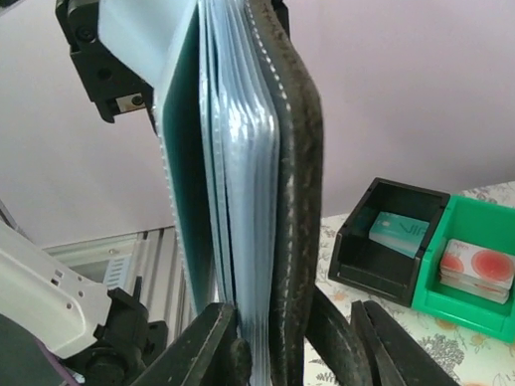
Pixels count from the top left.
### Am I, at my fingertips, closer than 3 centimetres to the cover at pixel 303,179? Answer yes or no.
No

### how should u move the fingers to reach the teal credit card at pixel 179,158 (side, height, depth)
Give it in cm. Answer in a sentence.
The teal credit card at pixel 179,158 is 2.4 centimetres to the left, 3.8 centimetres up and 0.4 centimetres forward.

